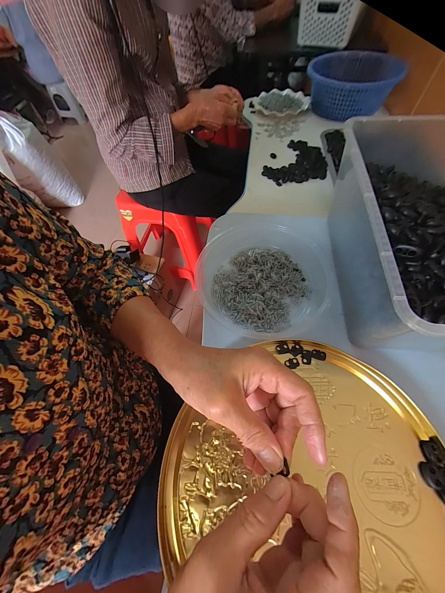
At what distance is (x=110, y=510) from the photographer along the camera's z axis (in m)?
0.274

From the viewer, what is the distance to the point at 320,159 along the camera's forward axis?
59.7cm

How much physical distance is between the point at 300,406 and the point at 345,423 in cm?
14.1

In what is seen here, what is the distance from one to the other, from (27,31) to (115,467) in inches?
114.46

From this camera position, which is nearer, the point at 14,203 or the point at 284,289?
the point at 14,203

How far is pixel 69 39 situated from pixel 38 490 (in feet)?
2.422

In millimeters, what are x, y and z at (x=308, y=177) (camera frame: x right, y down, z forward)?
(222, -307, 576)

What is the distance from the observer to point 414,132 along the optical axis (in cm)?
30.4

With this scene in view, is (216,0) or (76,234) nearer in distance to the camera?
(76,234)

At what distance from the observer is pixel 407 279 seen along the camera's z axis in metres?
0.204

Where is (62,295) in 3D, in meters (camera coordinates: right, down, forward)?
(-0.141, -0.001, 0.197)

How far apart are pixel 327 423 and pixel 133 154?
762 mm

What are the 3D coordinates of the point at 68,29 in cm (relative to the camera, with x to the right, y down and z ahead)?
(-30.1, -52.2, 43.8)

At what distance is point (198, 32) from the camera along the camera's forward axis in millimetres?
995

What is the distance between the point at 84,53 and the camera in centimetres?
46.3

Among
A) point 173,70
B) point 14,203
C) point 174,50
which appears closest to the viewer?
point 14,203

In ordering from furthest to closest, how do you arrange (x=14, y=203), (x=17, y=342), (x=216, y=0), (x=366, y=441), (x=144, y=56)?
(x=216, y=0)
(x=144, y=56)
(x=366, y=441)
(x=14, y=203)
(x=17, y=342)

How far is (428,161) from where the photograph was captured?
1.108 feet

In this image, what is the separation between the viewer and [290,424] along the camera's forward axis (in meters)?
0.181

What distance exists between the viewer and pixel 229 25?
2.836 ft

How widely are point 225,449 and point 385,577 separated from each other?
17.2cm

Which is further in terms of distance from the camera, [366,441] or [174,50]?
[174,50]

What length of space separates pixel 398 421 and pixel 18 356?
1.232 feet
